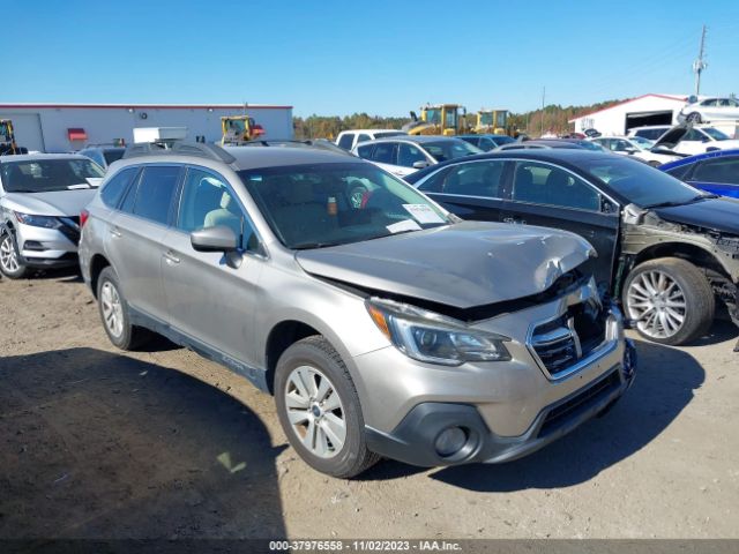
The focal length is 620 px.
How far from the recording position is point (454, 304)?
291 centimetres

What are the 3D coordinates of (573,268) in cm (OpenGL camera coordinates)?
(115, 5, -348)

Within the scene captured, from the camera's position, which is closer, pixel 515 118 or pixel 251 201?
pixel 251 201

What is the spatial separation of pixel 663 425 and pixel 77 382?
4.28 metres

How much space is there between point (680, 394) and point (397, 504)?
2382mm

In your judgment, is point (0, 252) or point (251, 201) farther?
point (0, 252)

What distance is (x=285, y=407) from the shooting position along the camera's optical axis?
354cm

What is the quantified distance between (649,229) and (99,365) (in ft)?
15.8

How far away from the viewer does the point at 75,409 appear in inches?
173

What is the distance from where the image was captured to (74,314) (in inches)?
267

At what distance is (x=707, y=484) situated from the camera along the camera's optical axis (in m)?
3.29

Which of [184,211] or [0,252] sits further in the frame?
[0,252]

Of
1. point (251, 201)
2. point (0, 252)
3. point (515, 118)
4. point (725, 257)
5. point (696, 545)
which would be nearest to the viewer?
point (696, 545)

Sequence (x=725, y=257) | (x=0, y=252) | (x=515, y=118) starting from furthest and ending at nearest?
(x=515, y=118), (x=0, y=252), (x=725, y=257)

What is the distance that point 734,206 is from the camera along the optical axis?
5.75 meters

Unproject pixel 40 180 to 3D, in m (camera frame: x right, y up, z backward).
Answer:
(-4.99, 1.46, -9.38)

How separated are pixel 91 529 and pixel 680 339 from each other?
4.52 metres

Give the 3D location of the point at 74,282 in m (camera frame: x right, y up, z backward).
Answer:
(-4.03, -0.07, -8.44)

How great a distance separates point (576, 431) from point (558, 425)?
855 mm

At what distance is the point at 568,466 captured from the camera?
11.4ft

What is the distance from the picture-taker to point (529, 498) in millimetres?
3217

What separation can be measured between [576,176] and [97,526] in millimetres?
4841

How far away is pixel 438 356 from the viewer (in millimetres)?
2904
